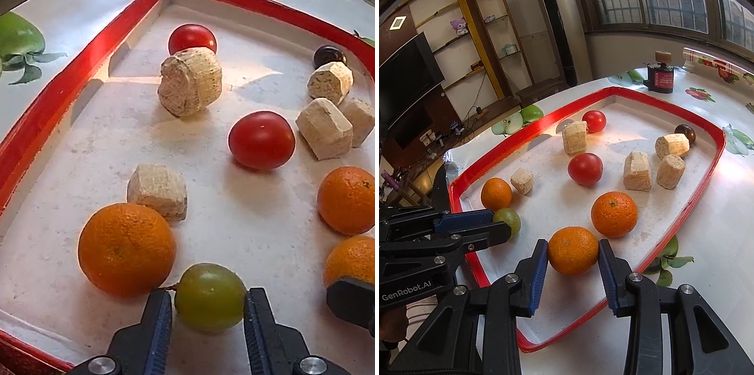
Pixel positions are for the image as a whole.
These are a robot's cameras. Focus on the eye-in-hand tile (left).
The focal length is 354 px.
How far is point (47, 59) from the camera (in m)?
0.20
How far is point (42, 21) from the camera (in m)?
0.21
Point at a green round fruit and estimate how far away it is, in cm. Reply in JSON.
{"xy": [210, 297], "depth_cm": 12.1}
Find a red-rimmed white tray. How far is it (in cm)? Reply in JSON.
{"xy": [24, 131], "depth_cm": 13.8}
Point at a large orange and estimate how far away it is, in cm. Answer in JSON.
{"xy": [127, 248], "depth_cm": 11.6}
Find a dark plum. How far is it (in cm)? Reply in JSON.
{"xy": [328, 54], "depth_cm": 25.2}
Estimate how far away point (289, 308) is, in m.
0.15
